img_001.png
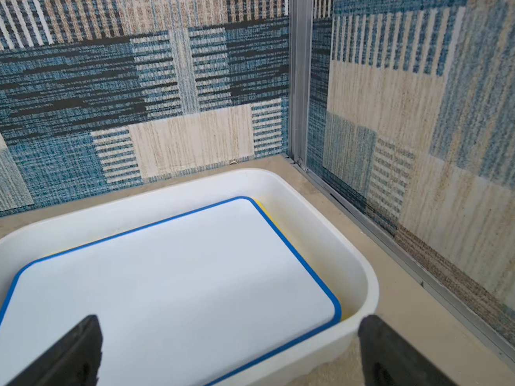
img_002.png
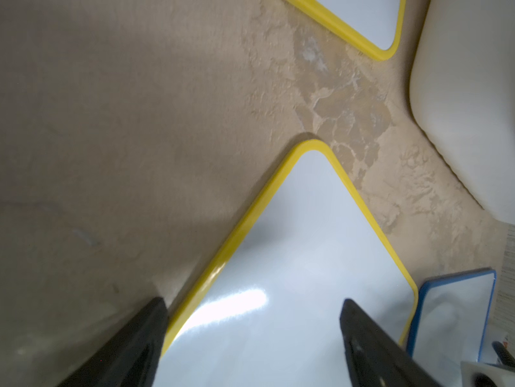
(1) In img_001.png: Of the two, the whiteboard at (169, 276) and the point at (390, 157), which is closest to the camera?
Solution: whiteboard at (169, 276)
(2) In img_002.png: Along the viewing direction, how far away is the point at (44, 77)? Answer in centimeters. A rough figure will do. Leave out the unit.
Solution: 6
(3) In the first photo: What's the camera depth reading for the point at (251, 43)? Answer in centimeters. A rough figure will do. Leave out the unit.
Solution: 51
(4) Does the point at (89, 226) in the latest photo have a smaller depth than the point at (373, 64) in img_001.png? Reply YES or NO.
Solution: YES.
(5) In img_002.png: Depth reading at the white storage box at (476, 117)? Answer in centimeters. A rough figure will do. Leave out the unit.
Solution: 16
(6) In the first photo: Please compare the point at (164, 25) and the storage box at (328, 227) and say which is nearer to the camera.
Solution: storage box at (328, 227)
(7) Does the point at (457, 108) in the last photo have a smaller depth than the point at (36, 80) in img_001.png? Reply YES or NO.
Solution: YES.
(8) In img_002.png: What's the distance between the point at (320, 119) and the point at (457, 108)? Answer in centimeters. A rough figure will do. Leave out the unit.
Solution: 13
